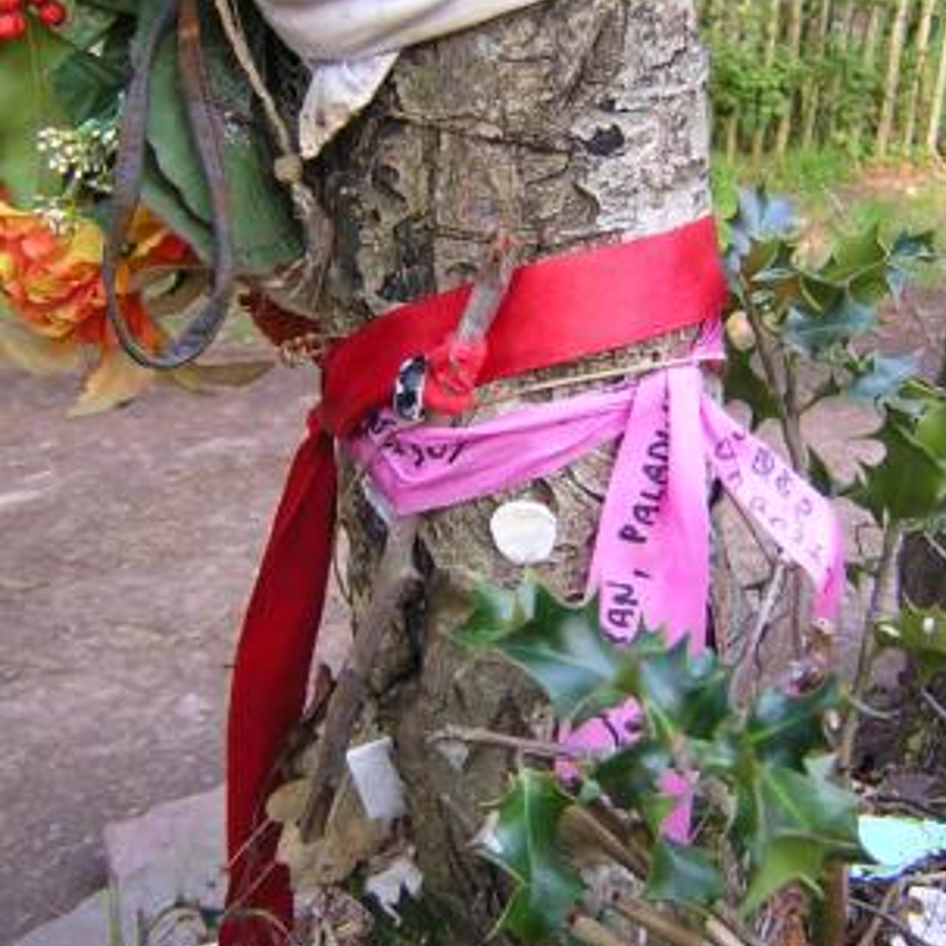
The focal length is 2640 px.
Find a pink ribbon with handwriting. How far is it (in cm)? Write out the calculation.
Location: (635, 504)
Endpoints: (379, 416), (841, 591)
Span in pixels = √((841 - 379)² + (591 - 416)²) = 494 px
Actual span ≈ 22.0 cm
Depth = focal length · actual span / span in pixels = 2640 · 22.0 / 494 = 117.6 cm
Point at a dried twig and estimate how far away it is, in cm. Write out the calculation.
Location: (360, 672)
Endpoints: (304, 838), (410, 516)
Span in pixels = √((410 - 304)² + (838 - 516)²) = 339 px
Actual span ≈ 15.5 cm
Depth = focal length · actual span / span in pixels = 2640 · 15.5 / 339 = 120.7 cm
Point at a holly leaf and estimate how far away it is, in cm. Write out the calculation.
Location: (535, 857)
Endpoints: (529, 769), (538, 941)
Span in pixels = √((538 - 529)² + (941 - 769)²) = 172 px
Actual span ≈ 6.2 cm
Depth = focal length · actual span / span in pixels = 2640 · 6.2 / 172 = 95.2 cm
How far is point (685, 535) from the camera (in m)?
1.165
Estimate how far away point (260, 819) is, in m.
1.328
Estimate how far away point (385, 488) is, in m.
1.214
